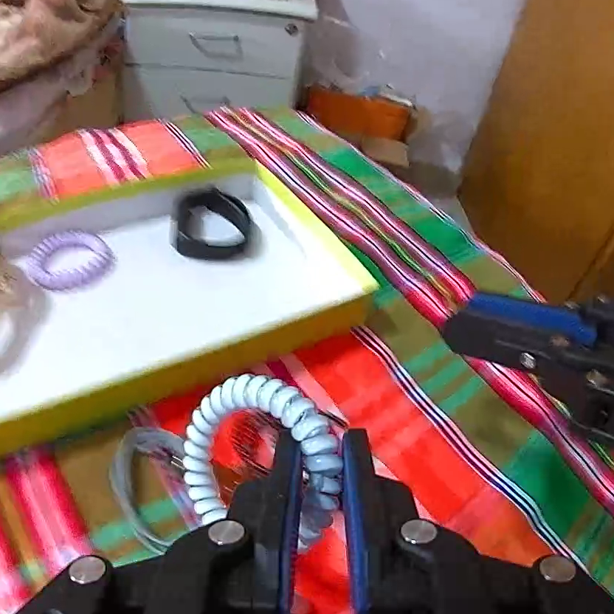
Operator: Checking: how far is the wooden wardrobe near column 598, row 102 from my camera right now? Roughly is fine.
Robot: 73 centimetres.
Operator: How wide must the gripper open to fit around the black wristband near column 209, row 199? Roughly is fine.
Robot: 5 centimetres.
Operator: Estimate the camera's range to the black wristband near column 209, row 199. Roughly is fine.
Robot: 31 centimetres.
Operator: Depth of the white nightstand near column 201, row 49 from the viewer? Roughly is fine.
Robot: 79 centimetres.
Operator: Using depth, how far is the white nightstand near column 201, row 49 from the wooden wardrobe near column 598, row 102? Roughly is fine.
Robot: 83 centimetres.
